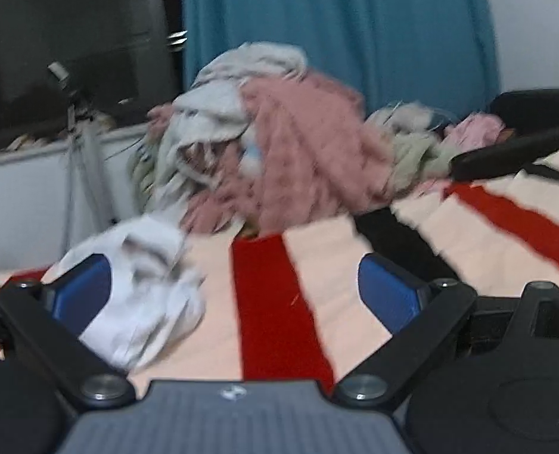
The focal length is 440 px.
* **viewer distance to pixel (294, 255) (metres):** 0.7
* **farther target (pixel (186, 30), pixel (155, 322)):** pixel (186, 30)
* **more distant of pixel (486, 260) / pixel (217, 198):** pixel (217, 198)
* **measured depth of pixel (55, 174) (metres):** 1.7
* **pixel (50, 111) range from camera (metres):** 1.7
